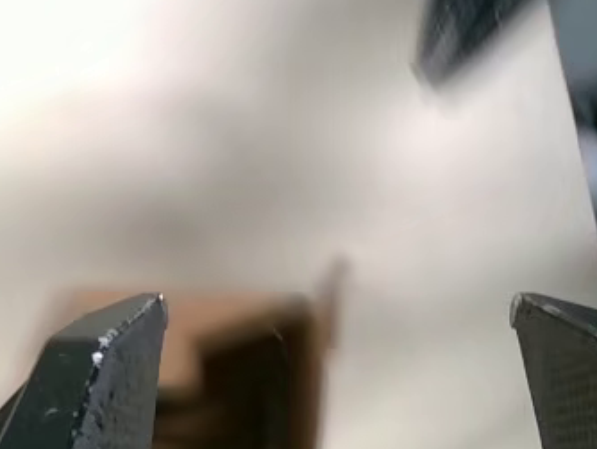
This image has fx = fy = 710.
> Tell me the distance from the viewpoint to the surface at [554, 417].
~8.8 centimetres
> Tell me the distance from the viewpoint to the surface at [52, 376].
~6.8 centimetres
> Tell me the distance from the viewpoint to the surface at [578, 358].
~8.1 centimetres
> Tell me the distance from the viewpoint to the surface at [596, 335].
~7.6 centimetres
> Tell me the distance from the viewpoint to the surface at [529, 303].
~9.7 centimetres
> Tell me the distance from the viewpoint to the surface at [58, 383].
~6.7 centimetres
